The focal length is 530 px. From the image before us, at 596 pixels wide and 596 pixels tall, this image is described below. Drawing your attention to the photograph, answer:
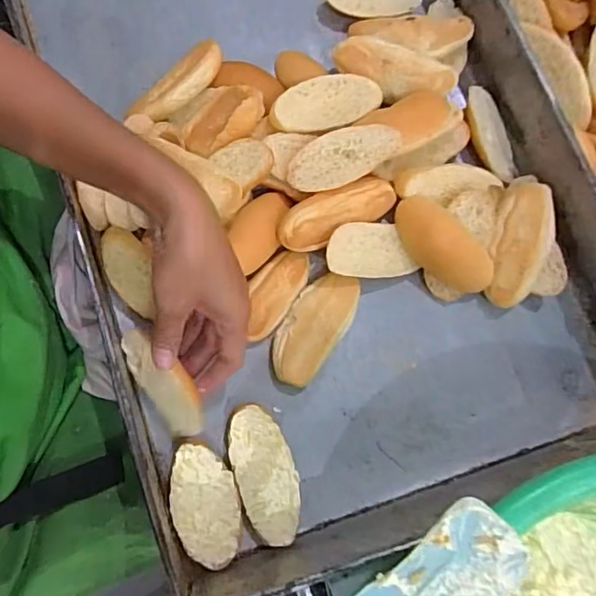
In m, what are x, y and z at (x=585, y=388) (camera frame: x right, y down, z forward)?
(0.212, 0.067, 0.449)

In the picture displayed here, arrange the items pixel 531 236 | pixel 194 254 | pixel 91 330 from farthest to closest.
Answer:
1. pixel 531 236
2. pixel 91 330
3. pixel 194 254

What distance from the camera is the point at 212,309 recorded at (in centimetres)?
32.4

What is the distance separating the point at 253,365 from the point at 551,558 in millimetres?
217

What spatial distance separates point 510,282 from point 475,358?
2.52 inches

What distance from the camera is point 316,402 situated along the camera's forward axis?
0.42 metres

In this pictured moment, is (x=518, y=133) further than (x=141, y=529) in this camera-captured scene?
Yes

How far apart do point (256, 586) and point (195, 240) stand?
217 millimetres

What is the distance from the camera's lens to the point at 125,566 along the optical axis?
0.43 metres

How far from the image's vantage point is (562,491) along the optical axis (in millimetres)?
317

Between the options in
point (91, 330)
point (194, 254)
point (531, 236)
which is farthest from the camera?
point (531, 236)

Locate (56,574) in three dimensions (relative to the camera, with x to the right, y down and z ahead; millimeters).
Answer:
(-184, 208, 386)

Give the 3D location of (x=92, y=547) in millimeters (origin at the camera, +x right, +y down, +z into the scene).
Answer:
(-160, 190, 394)

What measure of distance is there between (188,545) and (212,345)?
0.447 ft

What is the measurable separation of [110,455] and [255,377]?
126mm

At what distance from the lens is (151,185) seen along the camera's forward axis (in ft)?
0.94

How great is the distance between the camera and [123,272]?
0.38 metres

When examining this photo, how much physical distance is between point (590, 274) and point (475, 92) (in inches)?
6.50

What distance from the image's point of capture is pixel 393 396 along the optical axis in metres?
0.42

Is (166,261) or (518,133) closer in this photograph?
(166,261)

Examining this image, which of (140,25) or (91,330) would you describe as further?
(140,25)

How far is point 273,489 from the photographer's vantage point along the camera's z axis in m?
0.38

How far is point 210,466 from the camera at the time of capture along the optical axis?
377mm
